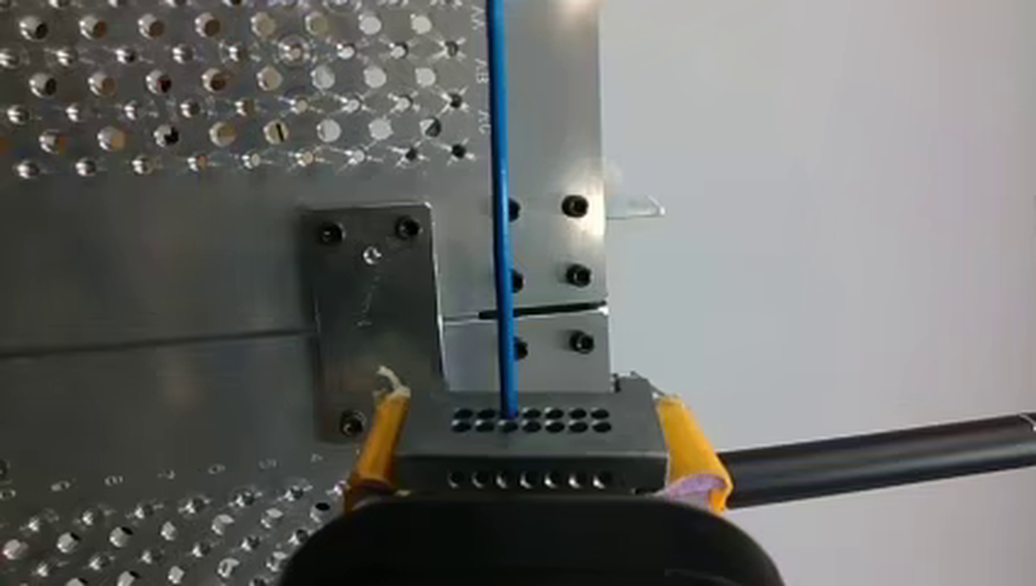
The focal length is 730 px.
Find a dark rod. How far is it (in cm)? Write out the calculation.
Pixel: (846, 465)
Endpoints: (877, 435), (883, 486)
Apparent span = √((883 − 877)² + (486 − 435)²) = 51 px
Physical span ≈ 2.7 cm
Depth = focal length × physical span / apparent span = 730 × 2.7 / 51 = 38.6 cm
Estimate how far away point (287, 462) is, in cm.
31.2
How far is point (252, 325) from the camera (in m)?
0.299
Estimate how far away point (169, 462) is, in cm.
30.3
